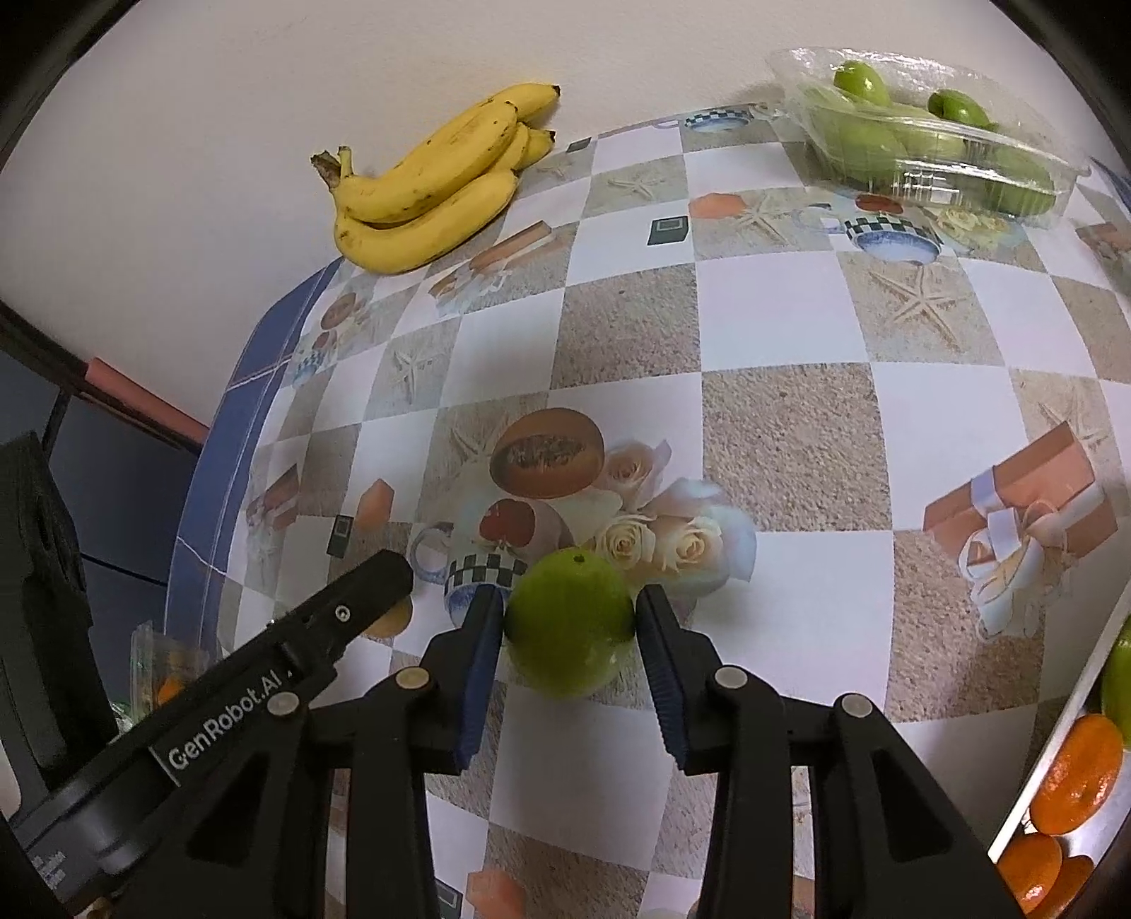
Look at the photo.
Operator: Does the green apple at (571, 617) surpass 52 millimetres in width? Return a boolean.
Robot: False
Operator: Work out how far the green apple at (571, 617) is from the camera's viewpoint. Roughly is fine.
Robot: 0.10 metres
